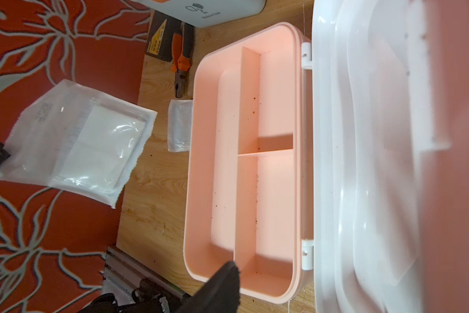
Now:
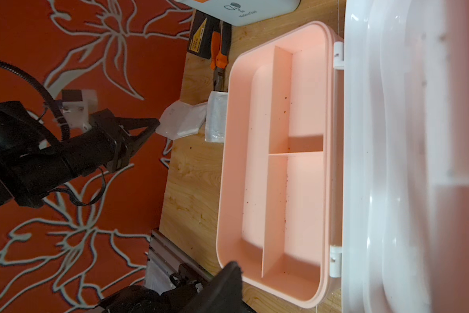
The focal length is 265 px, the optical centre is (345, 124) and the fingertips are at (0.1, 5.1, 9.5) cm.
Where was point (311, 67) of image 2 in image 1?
[279, 67]
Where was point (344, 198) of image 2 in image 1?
[312, 191]
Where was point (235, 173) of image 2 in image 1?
[201, 175]
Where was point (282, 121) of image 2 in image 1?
[251, 121]
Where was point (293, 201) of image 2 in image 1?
[263, 200]
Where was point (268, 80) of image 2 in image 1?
[236, 81]
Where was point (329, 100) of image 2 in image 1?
[298, 99]
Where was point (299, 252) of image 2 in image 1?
[271, 251]
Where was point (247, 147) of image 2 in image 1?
[214, 149]
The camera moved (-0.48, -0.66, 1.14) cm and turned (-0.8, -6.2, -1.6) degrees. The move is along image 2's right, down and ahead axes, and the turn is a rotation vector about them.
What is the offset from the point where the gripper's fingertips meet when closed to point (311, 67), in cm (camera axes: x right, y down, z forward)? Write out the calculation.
In image 1: (279, 67)
Lens distortion: small
Without the rotation = (279, 67) rotated by (0.8, 6.2, 1.6) degrees = (310, 63)
Parallax in y = 63 - 67 = -4 px, too small to triangulate
Depth by eye ≈ 26.9 cm
Right of the camera ≈ -3.4 cm
Down from the camera ≈ -5.4 cm
From the fingertips = (right, down, depth) - fingertips = (-3.4, -5.4, 26.9) - (0.1, 5.1, 9.5) = (-3.5, -10.5, 17.4) cm
Between the fingers? no
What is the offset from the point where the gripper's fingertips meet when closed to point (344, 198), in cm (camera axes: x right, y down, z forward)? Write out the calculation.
In image 1: (312, 191)
Lens distortion: small, but non-square pixels can throw off triangulation
Depth by eye ≈ 20.5 cm
Right of the camera ≈ -0.1 cm
Down from the camera ≈ 5.4 cm
From the fingertips = (right, down, depth) - fingertips = (-0.1, 5.4, 20.5) - (0.1, 5.1, 9.5) = (-0.2, 0.3, 11.0) cm
Between the fingers? no
